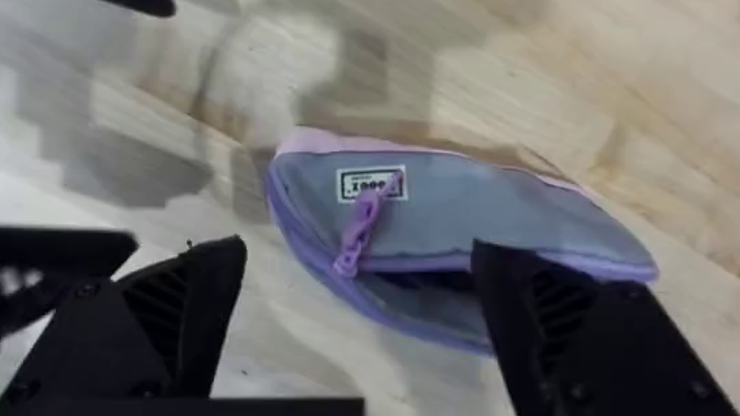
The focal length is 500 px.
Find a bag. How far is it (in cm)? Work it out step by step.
Position in the image: (384, 206)
Endpoints: (433, 340), (477, 160)
Size in the image = √((477 − 433)² + (340 − 160)²) = 185 px
Real size ≈ 10.6 cm
Depth = focal length × real size ÷ size in the image = 500 × 10.6 ÷ 185 = 28.6 cm
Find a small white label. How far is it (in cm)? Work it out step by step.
Position in the image: (357, 179)
Endpoints: (336, 185), (406, 182)
Size in the image = √((406 − 336)² + (185 − 182)²) = 70 px
Real size ≈ 3.9 cm
Depth = focal length × real size ÷ size in the image = 500 × 3.9 ÷ 70 = 27.9 cm
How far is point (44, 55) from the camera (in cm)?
30.3
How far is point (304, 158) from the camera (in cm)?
28.9
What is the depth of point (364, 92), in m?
0.316
